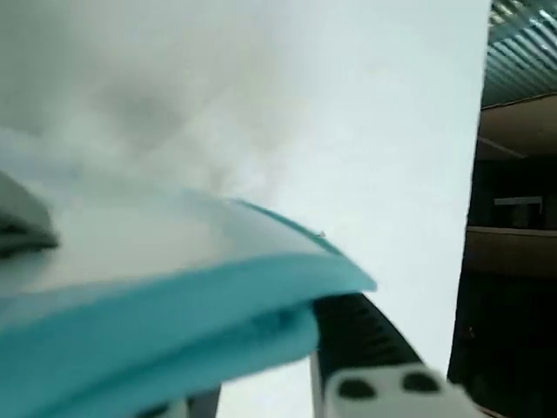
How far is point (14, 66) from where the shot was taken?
0.214 m

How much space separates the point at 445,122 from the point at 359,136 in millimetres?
132

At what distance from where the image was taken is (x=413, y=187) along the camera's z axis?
407 millimetres

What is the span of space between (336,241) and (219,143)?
13.6 cm

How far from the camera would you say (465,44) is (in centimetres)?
45.1

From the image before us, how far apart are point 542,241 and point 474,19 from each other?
1010 millimetres

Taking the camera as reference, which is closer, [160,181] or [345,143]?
[160,181]

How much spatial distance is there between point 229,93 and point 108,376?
0.240m

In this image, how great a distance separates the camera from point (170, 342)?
0.285 feet

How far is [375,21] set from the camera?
0.369m

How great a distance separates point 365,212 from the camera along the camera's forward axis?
0.368 meters

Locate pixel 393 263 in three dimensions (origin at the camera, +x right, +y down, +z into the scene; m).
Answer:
(0.106, 0.054, 0.391)

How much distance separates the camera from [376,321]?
10.4 centimetres

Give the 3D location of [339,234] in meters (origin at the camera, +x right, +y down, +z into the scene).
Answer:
(0.047, 0.023, 0.351)

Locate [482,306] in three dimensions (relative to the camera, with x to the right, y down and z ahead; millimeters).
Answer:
(608, 304, 1226)

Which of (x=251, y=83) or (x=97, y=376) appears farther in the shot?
(x=251, y=83)

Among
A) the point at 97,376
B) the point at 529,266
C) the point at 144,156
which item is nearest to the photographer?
the point at 97,376

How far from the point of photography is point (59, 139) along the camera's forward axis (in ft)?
0.747

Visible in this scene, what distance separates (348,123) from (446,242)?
0.623 feet

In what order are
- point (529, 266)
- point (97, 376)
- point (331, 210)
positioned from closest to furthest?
point (97, 376), point (331, 210), point (529, 266)

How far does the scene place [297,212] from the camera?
32.3cm

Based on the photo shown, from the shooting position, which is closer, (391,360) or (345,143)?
(391,360)

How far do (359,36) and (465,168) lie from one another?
0.675 ft
